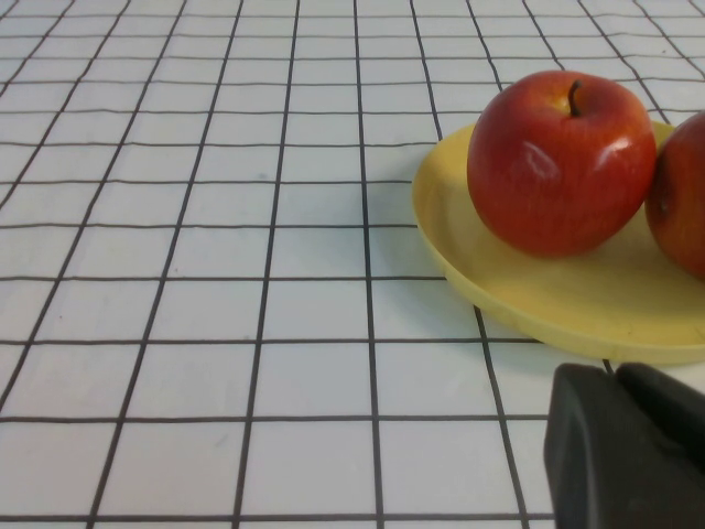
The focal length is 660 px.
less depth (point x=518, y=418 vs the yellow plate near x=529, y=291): point x=518, y=418
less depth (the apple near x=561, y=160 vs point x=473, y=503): point x=473, y=503
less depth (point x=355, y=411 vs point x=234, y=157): point x=355, y=411
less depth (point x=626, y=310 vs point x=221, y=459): point x=221, y=459
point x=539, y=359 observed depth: 27 centimeters
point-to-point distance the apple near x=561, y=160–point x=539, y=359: 8 centimeters
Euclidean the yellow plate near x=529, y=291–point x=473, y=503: 11 centimeters
